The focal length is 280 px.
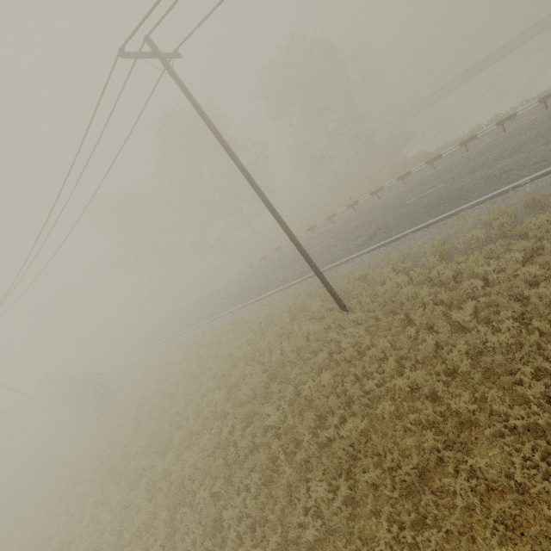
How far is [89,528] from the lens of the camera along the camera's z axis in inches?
445

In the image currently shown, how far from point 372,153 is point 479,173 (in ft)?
75.3

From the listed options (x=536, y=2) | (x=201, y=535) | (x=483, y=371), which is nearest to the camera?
(x=483, y=371)

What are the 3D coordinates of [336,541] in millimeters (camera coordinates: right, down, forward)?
(1372, 6003, 6227)

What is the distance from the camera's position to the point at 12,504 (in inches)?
706

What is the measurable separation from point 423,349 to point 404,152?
2721 centimetres

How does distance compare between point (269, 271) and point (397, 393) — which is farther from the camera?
point (269, 271)

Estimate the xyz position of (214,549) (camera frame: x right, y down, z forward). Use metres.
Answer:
(-1.70, 7.69, 7.72)

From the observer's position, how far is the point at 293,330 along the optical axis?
1310 cm

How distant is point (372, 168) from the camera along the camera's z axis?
30.7 metres

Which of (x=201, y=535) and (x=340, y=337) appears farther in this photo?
(x=340, y=337)

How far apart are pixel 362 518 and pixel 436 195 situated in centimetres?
1547

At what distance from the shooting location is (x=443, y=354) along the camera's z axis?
314 inches

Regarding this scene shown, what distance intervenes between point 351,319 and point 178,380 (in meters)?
12.1

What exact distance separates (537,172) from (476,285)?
678 cm

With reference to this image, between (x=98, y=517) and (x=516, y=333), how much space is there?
16.6m

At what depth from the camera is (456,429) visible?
619 centimetres

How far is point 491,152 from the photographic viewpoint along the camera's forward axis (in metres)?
15.5

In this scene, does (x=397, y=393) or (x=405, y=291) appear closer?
(x=397, y=393)

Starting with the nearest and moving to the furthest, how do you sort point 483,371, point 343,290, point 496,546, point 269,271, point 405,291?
point 496,546
point 483,371
point 405,291
point 343,290
point 269,271
